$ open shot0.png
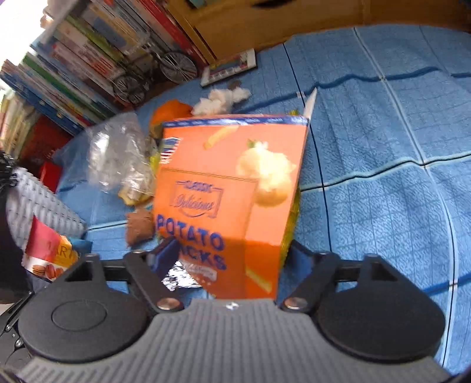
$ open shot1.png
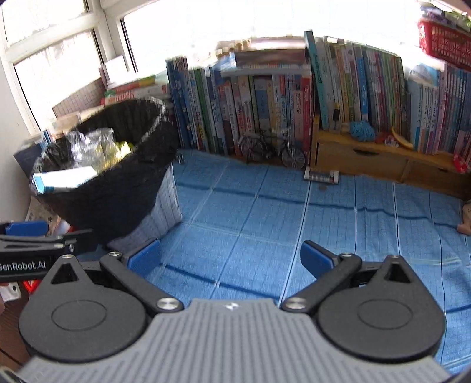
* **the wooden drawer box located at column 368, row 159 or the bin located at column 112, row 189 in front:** The bin.
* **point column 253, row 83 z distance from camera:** 18.9 inches.
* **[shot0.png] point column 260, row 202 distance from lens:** 4.8 inches.
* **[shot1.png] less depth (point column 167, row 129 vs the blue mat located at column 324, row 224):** Point column 167, row 129.
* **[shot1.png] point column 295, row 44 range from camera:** 18.3 inches.
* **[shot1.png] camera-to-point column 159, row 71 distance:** 20.0 inches.
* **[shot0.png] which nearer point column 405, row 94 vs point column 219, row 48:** Point column 405, row 94.
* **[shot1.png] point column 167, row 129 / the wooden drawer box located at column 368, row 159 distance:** 17.6 inches.
